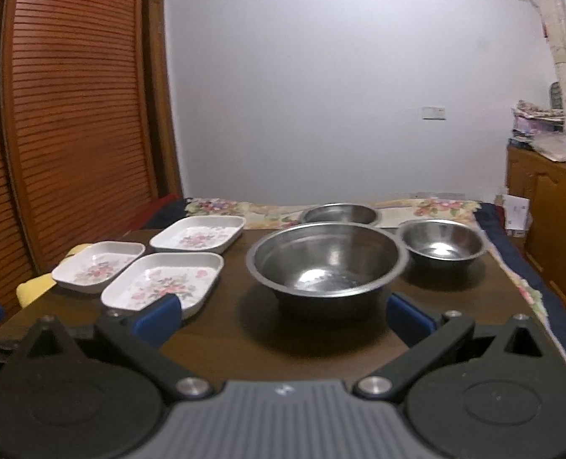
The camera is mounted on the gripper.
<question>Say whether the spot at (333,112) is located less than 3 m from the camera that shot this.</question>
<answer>yes</answer>
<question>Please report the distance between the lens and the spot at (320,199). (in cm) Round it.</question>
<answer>228 cm</answer>
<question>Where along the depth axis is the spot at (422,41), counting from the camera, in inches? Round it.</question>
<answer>66 in</answer>
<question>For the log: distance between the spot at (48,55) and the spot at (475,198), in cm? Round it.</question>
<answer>258 cm</answer>
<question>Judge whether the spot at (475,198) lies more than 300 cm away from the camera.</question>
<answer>no</answer>
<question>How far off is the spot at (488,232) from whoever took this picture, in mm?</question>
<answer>1046 mm</answer>
